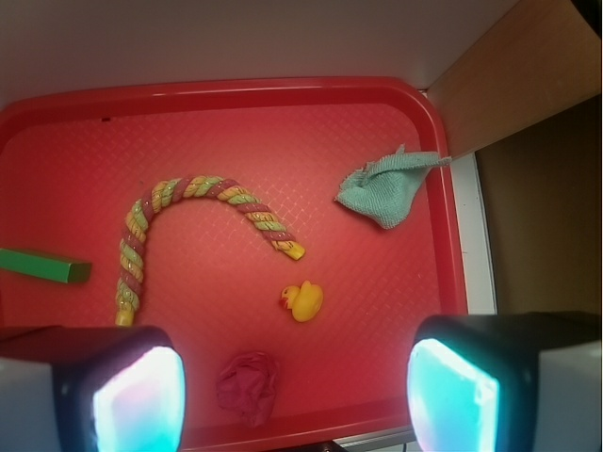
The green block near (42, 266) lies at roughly 22.7 centimetres from the camera.
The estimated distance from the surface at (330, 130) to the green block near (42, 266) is 26.1 centimetres.
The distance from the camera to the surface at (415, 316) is 27.5 centimetres.
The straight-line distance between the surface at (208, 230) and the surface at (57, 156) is 14.4 centimetres.
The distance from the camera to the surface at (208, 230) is 26.0 centimetres.
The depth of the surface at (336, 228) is 27.3 centimetres.
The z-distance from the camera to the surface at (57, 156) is 25.1 centimetres.
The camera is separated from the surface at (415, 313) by 27.6 centimetres.
